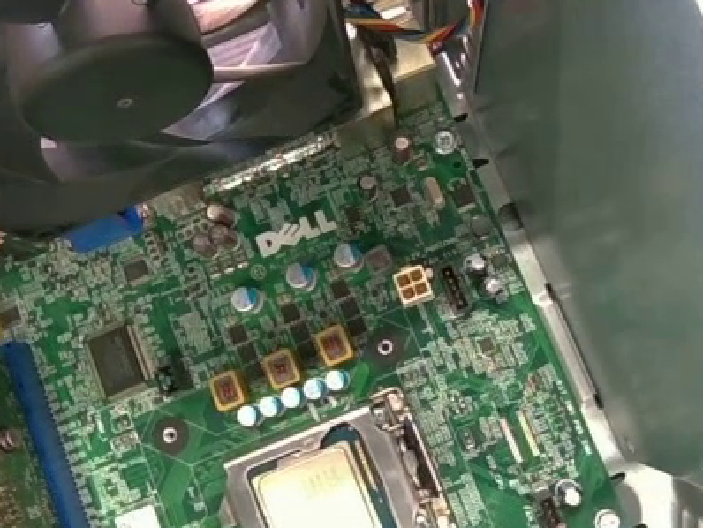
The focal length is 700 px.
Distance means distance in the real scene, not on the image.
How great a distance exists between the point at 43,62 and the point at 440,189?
0.13 m

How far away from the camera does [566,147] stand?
163 millimetres

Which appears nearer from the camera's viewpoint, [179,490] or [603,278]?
[603,278]

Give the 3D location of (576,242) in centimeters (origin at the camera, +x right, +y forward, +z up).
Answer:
(6.0, 18.3, 0.6)

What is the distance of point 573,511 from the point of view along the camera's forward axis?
210mm

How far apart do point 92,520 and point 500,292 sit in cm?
14.9

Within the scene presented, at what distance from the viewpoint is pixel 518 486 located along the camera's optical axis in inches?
8.39

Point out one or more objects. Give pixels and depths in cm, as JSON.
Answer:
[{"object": "cpu", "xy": [318, 505], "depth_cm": 21.2}, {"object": "green motherboard", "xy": [151, 394], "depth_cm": 22.8}, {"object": "black fan", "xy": [98, 23], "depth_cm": 12.3}]

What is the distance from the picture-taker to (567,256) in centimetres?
19.6

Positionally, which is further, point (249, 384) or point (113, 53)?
point (249, 384)

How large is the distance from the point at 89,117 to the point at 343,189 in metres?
0.10

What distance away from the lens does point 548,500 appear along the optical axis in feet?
0.68

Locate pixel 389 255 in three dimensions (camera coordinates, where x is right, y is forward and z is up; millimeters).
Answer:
(12, 224, 3)

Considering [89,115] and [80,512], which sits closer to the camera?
[89,115]

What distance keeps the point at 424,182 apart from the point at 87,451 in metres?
0.14

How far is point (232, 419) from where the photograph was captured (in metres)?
0.23

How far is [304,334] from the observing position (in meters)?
0.23

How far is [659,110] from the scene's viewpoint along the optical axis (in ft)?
0.36
